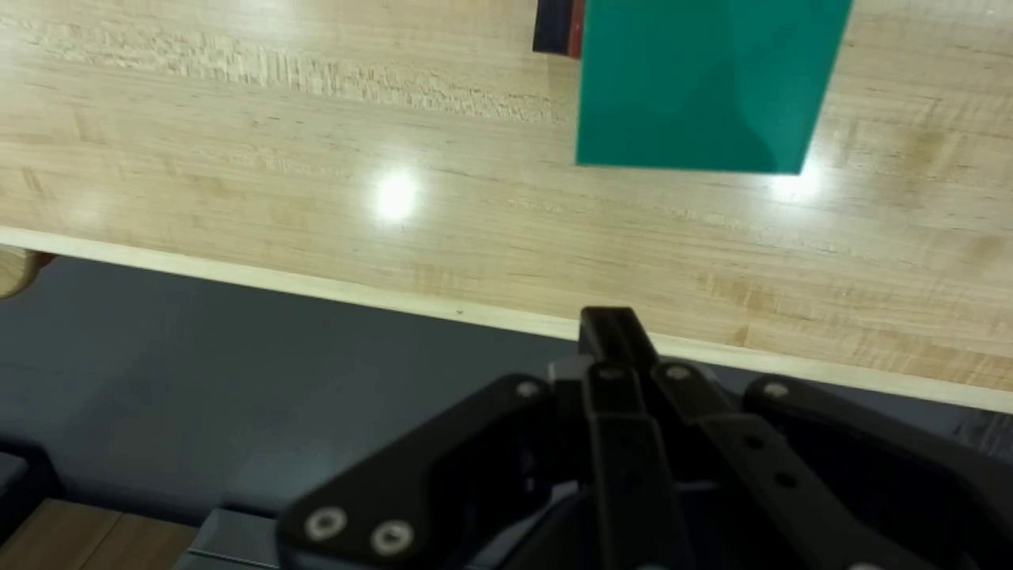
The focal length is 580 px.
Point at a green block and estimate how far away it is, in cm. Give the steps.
Location: (704, 88)
Opposite edges: (581, 76), (827, 88)
Apparent size = √((827 − 581)² + (88 − 76)²) = 246 px
True size ≈ 4.3 cm
Depth = focal length × true size / apparent size = 580 × 4.3 / 246 = 10.1 cm
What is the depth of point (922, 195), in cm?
32.2
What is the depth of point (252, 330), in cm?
175.2
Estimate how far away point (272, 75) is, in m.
0.339
